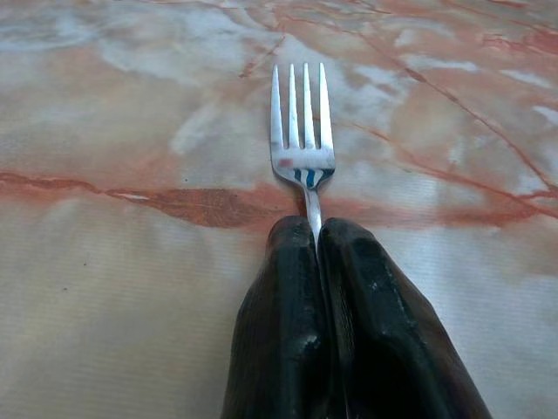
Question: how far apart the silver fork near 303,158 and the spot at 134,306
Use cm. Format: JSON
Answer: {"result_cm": 7.4}

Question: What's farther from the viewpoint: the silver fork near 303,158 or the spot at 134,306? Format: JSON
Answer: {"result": "silver fork near 303,158"}

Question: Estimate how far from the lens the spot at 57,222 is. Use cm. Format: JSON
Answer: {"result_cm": 11.1}

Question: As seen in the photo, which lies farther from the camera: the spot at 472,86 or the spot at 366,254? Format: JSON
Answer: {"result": "spot at 472,86"}

